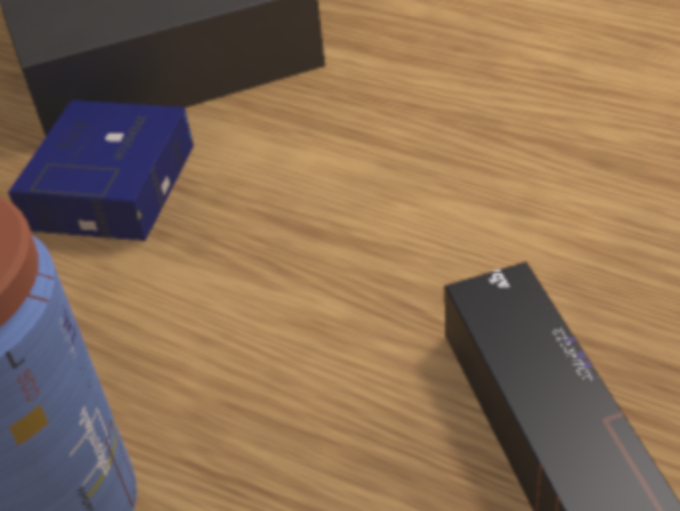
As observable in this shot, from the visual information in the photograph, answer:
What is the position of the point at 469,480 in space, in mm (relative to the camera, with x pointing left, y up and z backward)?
(-56, -95, -425)

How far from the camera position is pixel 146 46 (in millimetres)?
596

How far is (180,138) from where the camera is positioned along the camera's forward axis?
582mm

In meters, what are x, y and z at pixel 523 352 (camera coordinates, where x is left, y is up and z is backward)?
(-0.079, -0.041, -0.423)

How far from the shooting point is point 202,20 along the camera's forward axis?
599mm

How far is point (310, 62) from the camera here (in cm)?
65.0

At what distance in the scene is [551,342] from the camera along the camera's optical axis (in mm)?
425

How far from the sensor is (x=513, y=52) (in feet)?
2.14

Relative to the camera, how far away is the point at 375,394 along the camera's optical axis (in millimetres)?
462

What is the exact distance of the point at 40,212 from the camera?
21.62 inches

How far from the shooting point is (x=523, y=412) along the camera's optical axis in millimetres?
401
